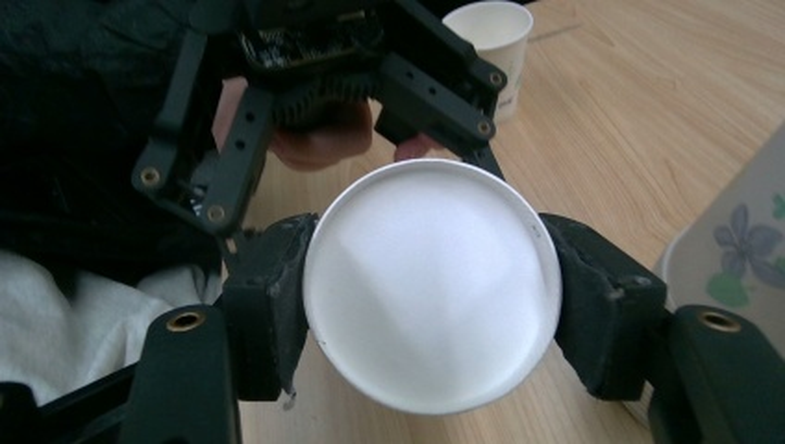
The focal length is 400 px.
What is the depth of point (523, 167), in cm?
32.2
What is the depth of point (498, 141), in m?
0.345
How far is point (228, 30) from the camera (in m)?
0.130
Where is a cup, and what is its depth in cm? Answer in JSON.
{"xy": [432, 276], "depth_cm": 8.2}
